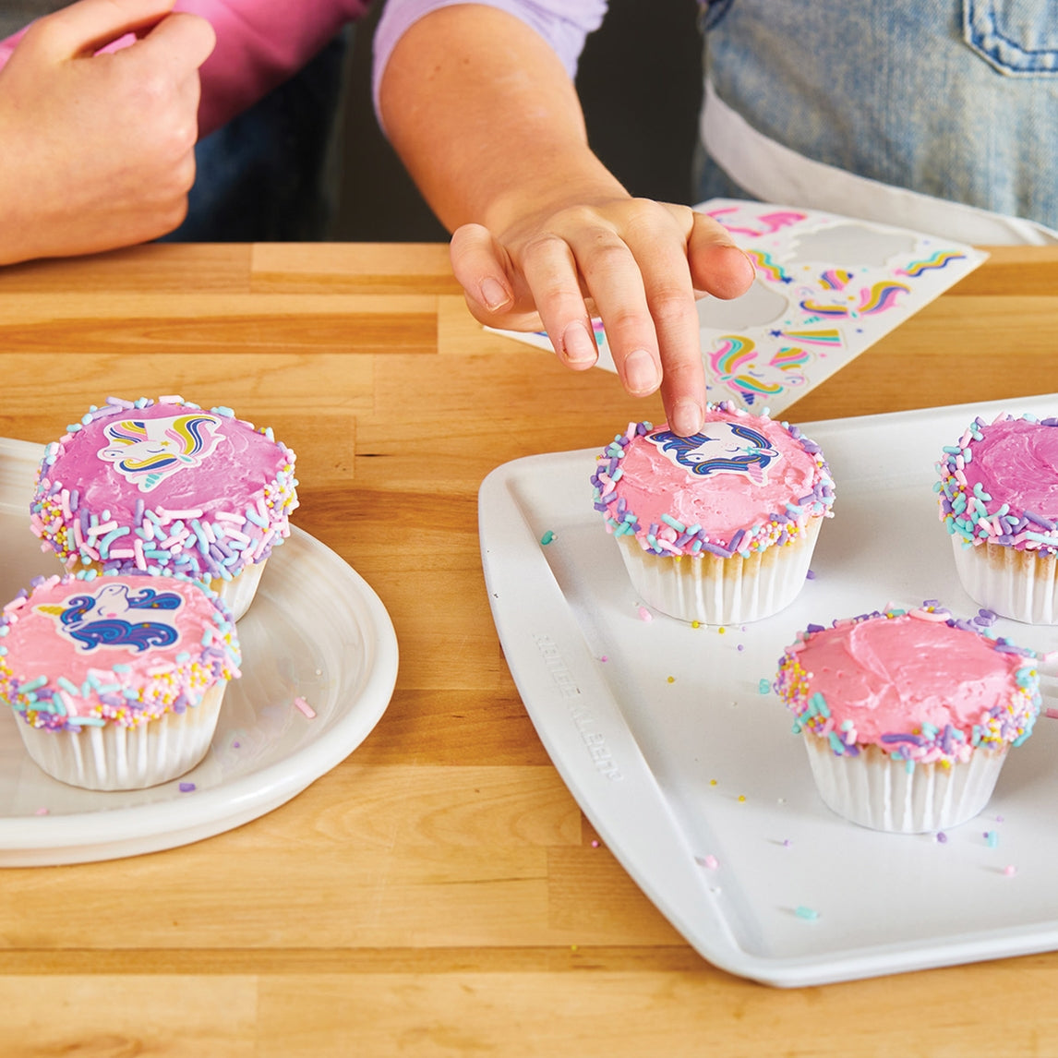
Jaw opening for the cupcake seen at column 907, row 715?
6.7 cm.
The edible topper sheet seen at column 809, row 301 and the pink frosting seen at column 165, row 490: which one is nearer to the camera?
The pink frosting.
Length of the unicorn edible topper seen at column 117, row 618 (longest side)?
3.9 cm.
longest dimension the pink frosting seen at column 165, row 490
7.9 cm.
